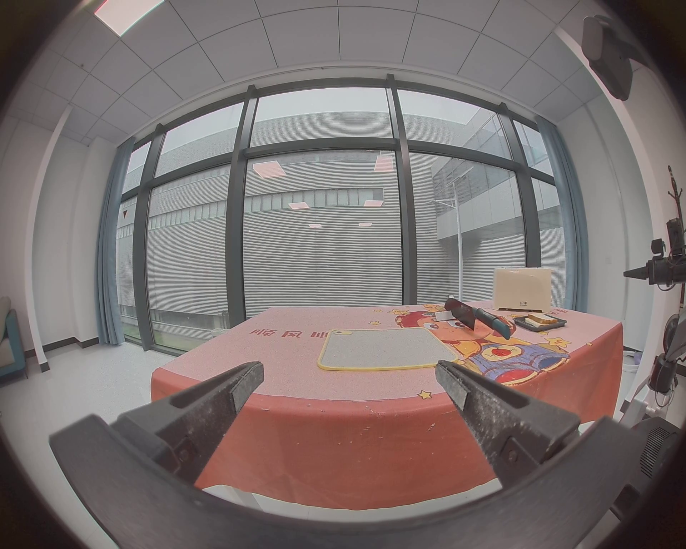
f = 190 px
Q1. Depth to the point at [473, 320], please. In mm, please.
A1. 420 millimetres.

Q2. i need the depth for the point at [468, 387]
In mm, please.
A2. 66 millimetres.

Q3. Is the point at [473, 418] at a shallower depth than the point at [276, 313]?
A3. Yes.

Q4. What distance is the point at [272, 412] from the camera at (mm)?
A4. 194 millimetres.

